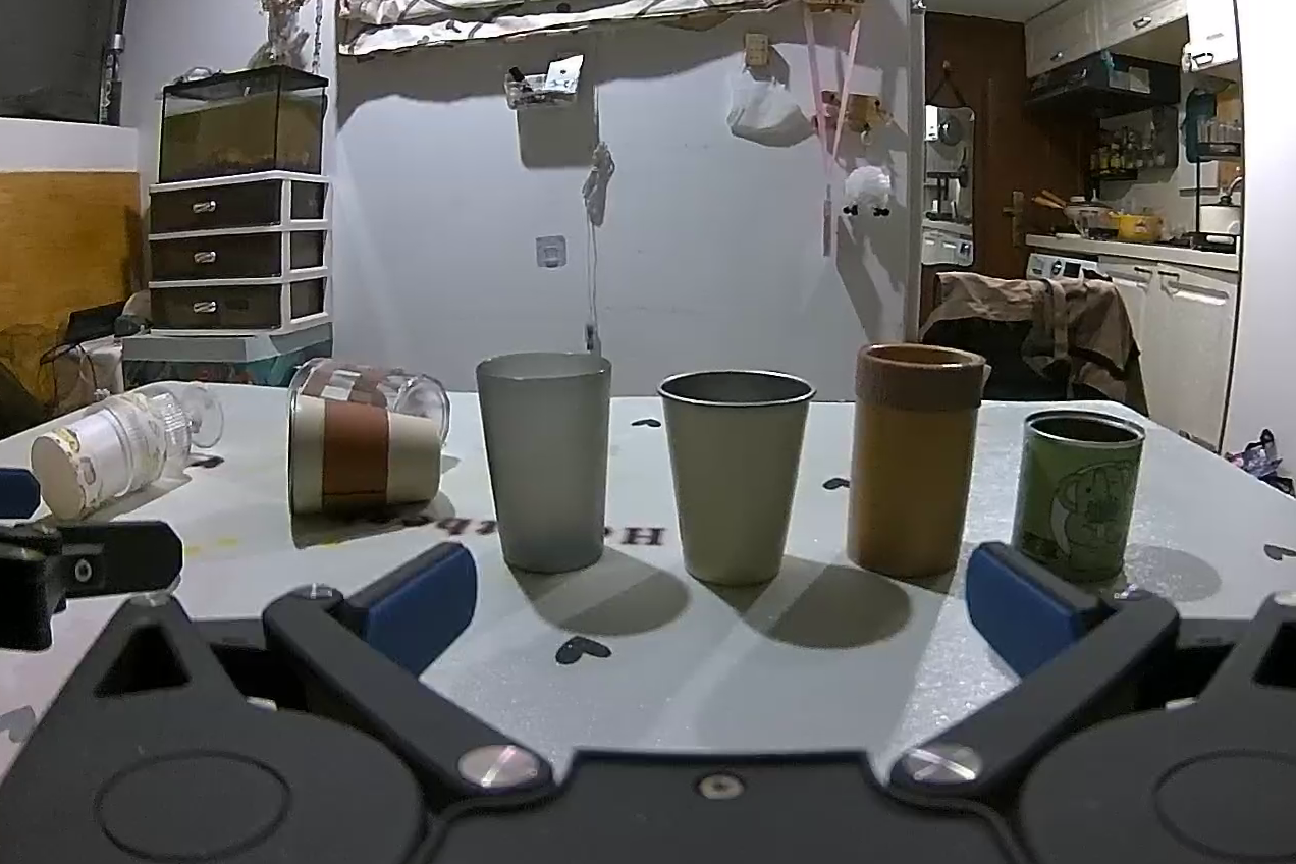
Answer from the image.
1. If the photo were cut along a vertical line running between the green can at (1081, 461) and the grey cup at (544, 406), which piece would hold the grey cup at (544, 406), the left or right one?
left
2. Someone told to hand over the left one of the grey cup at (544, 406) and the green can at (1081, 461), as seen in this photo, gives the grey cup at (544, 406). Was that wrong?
no
